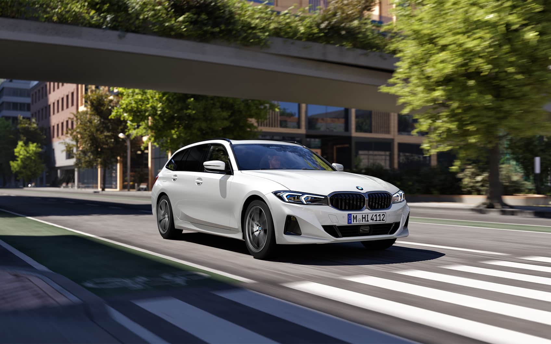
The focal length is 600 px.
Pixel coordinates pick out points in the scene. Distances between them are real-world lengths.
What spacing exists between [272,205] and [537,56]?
38.4 ft

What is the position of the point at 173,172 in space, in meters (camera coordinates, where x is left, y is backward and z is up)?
(1.70, -10.09, 0.00)

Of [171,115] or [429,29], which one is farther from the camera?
[171,115]

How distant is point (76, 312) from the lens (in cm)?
469

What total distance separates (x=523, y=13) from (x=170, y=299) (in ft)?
44.8

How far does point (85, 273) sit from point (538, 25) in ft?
44.2

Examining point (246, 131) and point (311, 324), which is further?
point (246, 131)

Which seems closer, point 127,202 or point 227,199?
point 227,199

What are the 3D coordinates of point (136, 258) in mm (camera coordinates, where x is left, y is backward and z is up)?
(1795, -7816, -1126)

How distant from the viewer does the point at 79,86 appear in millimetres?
78938

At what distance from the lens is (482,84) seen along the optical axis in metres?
16.8

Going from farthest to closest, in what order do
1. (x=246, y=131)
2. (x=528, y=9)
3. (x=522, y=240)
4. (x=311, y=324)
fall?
(x=246, y=131)
(x=528, y=9)
(x=522, y=240)
(x=311, y=324)

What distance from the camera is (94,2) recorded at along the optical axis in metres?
21.5

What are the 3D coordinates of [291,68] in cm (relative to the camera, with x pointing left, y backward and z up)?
(-65, -2483, 426)

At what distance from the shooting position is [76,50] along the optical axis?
21062 mm

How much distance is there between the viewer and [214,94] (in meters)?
30.2

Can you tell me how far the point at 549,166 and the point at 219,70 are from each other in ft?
48.3

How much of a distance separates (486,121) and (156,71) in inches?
543

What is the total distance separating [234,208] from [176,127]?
24710mm

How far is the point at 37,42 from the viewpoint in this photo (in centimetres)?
2003

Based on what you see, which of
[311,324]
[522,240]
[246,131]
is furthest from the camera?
[246,131]

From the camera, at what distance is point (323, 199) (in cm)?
711

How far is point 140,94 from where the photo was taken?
31.9 meters
